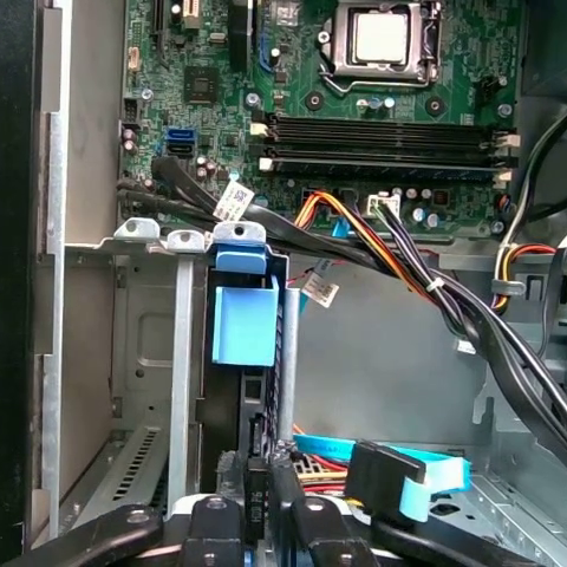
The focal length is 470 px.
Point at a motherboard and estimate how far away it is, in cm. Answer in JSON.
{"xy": [356, 99], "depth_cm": 28.9}
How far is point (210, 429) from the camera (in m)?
0.164
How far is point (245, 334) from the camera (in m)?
0.157
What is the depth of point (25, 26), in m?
0.137
